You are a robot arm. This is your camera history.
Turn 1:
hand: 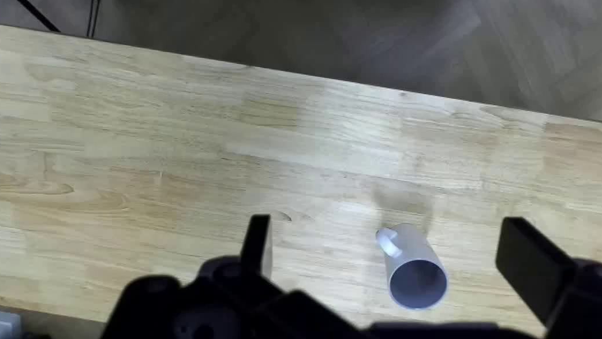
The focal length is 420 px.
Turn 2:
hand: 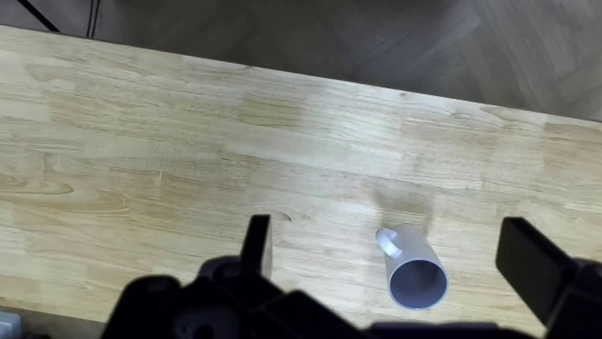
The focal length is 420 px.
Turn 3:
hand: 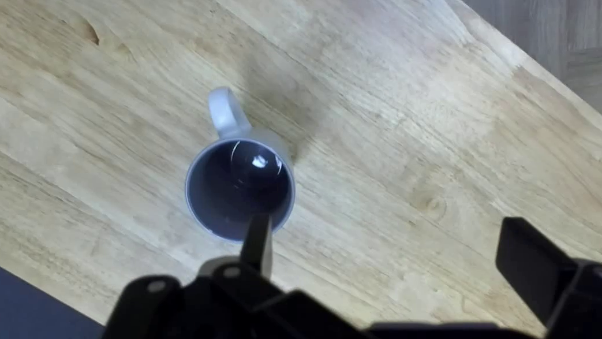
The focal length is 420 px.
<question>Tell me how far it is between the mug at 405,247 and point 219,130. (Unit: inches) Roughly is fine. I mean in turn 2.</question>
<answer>Somewhere around 13 inches.</answer>
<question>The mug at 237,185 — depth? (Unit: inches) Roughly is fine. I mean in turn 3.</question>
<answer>Close to 17 inches.</answer>
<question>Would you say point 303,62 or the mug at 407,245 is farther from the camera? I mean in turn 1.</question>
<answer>Probably point 303,62.</answer>
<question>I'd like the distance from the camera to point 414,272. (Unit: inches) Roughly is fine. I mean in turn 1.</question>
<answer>Looks like 26 inches.</answer>
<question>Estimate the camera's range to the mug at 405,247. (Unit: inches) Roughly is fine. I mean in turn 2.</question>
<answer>Roughly 24 inches from the viewpoint.</answer>
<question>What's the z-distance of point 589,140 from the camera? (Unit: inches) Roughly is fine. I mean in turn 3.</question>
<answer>17 inches.</answer>
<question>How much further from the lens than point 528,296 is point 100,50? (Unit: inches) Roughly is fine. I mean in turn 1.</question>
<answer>Point 100,50 is farther by 20 inches.</answer>
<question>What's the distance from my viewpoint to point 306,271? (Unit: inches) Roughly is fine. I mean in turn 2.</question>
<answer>It's about 29 inches away.</answer>
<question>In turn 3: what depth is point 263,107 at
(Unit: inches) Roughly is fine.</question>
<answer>I'd estimate 17 inches.</answer>
